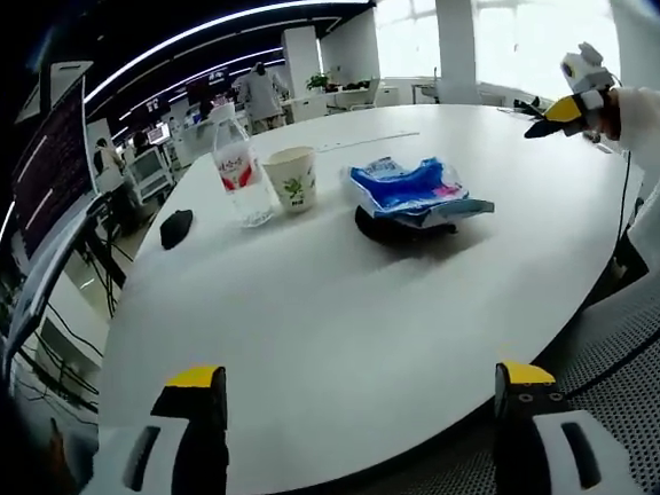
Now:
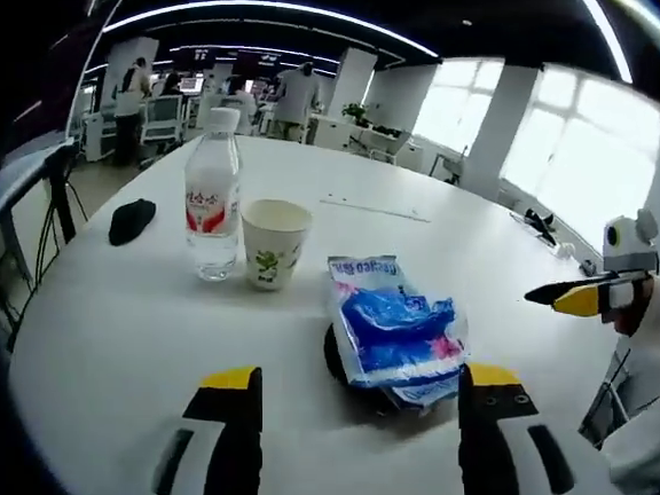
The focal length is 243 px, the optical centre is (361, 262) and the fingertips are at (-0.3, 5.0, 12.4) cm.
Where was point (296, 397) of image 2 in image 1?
[344, 260]
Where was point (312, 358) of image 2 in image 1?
[350, 235]
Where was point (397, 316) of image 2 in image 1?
[395, 175]
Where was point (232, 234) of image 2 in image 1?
[261, 182]
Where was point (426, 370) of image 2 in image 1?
[433, 202]
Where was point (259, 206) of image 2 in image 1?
[274, 156]
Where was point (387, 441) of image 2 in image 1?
[427, 265]
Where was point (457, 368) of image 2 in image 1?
[460, 198]
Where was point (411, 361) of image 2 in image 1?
[419, 200]
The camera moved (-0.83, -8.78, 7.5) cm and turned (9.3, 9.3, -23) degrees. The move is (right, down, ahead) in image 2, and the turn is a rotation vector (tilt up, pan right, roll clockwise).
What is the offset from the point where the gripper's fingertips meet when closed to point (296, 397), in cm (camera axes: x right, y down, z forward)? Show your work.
Same point in image 1: (344, 260)
Lens distortion: too large to triangulate
Depth by eye ~ 16.9 cm
Right of the camera ~ -5.3 cm
Down from the camera ~ 10.9 cm
Offset = (right, down, depth) - fingertips = (-5.3, 10.9, 16.9) - (-0.3, 5.0, 12.4) = (-5.0, 5.9, 4.5) cm
If I closed now, would that point be between the fingertips? no
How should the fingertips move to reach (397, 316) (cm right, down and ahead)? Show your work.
Same point in image 1: (395, 175)
Lens distortion: too large to triangulate
Depth by eye ~ 20.3 cm
Right of the camera ~ 3.1 cm
Down from the camera ~ 4.7 cm
Offset = (right, down, depth) - fingertips = (3.1, 4.7, 20.3) - (-0.3, 5.0, 12.4) = (3.4, -0.3, 7.9) cm
If I closed now, would that point be between the fingertips? no
